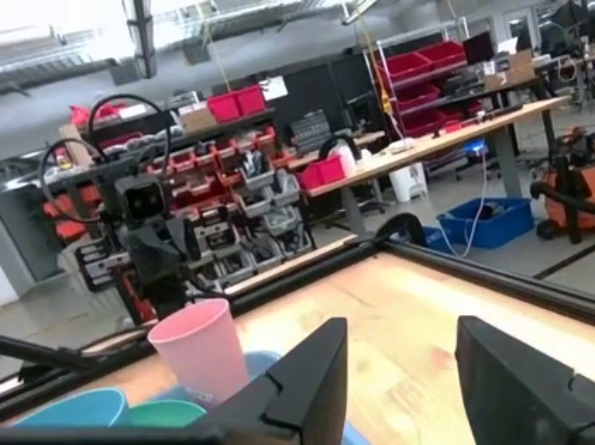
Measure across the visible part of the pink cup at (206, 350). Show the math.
Physical size ≈ 6.8 cm
Endpoints: (175, 374), (234, 330)
Size in the image = √((234 − 175)² + (374 − 330)²) = 74 px
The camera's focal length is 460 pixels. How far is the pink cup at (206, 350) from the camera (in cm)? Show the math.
Distance from the camera = focal length × physical size ÷ size in the image = 460 × 6.8 ÷ 74 = 42.3 cm
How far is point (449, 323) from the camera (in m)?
0.511
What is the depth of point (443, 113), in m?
3.725
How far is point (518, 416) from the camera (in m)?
0.073
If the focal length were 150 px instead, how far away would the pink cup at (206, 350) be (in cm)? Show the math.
Distance from the camera = focal length × physical size ÷ size in the image = 150 × 6.8 ÷ 74 = 13.8 cm
